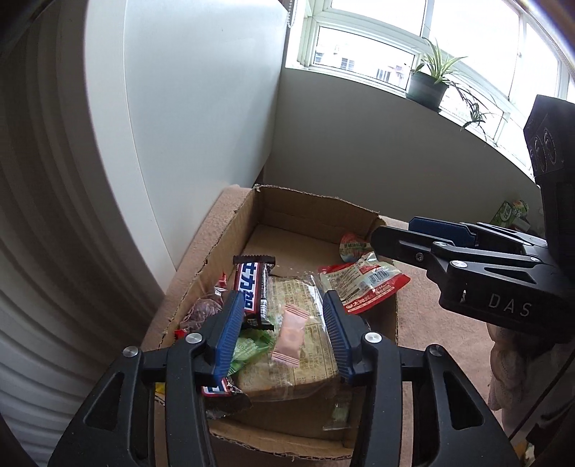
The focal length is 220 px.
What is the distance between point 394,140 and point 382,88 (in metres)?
0.189

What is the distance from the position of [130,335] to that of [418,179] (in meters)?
0.999

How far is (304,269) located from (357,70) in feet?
4.717

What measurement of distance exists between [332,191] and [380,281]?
2.278ft

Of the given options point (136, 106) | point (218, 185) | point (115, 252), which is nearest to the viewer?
point (136, 106)

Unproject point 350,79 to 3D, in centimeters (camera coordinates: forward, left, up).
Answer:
(53.9, -21.1, 49.8)

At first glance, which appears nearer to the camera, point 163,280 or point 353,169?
point 163,280

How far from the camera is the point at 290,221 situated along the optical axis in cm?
29.5

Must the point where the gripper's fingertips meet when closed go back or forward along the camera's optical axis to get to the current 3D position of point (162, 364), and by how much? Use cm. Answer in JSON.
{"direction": "back", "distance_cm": 6.8}

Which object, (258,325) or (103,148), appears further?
(258,325)

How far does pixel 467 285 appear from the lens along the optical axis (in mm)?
62

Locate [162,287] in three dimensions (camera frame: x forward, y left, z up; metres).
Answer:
(0.211, 0.131, -0.053)

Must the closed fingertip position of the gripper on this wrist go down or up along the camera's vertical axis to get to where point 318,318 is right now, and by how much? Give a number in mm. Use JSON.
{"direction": "down", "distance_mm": 33}

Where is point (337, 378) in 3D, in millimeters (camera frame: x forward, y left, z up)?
(147, -44, -111)

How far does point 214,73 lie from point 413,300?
391 millimetres

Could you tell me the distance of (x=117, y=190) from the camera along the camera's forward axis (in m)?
0.121

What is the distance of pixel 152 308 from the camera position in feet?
0.880

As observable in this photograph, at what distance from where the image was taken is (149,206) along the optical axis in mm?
168

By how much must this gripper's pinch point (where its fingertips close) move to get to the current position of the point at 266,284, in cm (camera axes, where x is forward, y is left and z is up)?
(5.6, 1.4, -0.4)

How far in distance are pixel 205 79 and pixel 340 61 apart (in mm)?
1337

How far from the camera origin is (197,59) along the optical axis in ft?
0.537

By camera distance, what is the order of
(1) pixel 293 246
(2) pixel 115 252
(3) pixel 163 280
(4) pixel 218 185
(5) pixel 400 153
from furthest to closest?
(5) pixel 400 153 → (4) pixel 218 185 → (1) pixel 293 246 → (3) pixel 163 280 → (2) pixel 115 252

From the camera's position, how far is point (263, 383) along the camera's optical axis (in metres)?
0.136

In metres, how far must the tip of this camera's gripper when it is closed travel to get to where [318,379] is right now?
0.079

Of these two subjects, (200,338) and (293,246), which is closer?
(200,338)

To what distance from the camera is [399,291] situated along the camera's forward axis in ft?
0.840

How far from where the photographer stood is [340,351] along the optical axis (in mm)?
76
